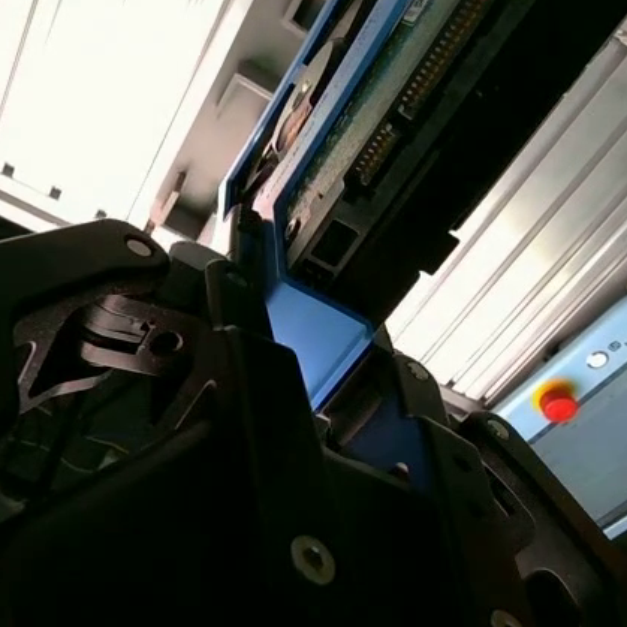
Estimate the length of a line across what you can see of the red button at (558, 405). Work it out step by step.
Physical size ≈ 3.1 cm
Edge pixels: (548, 390), (568, 420)
Apparent size = √((568 − 548)² + (420 − 390)²) = 36 px
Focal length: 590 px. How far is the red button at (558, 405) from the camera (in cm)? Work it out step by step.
Distance from the camera = focal length × physical size ÷ apparent size = 590 × 3.1 ÷ 36 = 50.8 cm
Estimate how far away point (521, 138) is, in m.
0.11
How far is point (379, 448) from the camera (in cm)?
11.3
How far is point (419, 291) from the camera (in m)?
0.52
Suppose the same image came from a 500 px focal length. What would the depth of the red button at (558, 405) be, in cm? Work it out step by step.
Distance from the camera = focal length × physical size ÷ apparent size = 500 × 3.1 ÷ 36 = 43.1 cm
